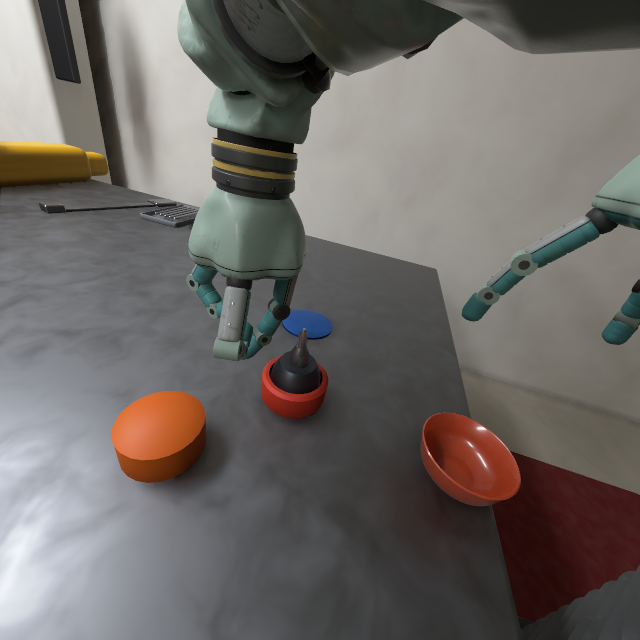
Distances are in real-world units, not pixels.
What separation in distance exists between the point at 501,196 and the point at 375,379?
4.995 ft

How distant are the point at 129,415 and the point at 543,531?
1.594 m

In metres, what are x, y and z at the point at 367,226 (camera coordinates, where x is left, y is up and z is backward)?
(-0.289, 0.568, -1.765)

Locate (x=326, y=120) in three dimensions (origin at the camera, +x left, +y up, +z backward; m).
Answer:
(-0.035, 1.075, -1.564)

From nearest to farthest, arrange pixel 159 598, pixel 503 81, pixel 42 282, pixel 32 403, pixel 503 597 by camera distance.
pixel 159 598 < pixel 503 597 < pixel 32 403 < pixel 42 282 < pixel 503 81

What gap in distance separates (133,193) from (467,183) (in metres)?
1.603

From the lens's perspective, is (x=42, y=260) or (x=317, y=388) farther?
(x=42, y=260)

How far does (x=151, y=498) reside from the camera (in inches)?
11.36

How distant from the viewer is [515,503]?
1254 mm

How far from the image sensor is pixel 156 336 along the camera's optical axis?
1.615 feet

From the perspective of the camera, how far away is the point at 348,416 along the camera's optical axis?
42.0cm

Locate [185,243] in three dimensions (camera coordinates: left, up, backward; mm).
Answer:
(399, 227, -862)

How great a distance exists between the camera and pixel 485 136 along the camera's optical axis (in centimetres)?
141.9

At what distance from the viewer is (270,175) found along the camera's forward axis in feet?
0.630

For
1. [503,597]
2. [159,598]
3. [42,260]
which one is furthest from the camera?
[42,260]

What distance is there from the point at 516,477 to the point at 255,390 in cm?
34.2

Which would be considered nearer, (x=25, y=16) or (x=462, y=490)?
(x=462, y=490)

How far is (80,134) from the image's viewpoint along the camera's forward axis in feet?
5.532

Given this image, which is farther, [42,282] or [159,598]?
[42,282]

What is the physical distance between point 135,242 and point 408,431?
835 millimetres

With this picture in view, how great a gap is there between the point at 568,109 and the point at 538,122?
0.370ft

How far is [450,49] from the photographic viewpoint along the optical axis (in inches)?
51.54

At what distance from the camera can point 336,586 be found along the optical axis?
10.10 inches
